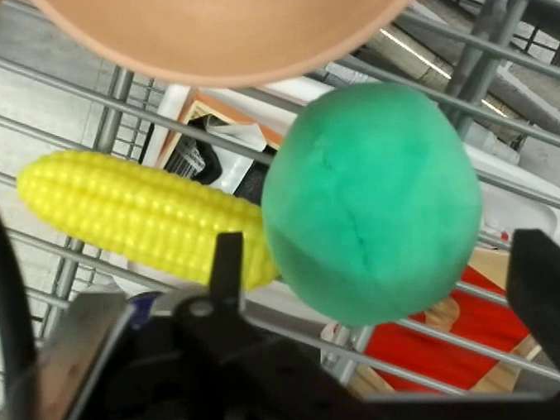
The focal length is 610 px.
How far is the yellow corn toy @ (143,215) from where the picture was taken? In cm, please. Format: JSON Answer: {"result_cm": 20.5}
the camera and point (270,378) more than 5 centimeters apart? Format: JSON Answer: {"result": true}
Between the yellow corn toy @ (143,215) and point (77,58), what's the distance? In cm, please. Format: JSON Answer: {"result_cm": 81.2}
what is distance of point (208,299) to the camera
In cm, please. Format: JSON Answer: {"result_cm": 12.0}
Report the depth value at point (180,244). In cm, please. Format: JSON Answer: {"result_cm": 20.5}
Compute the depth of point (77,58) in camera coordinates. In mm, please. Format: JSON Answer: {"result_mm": 934}
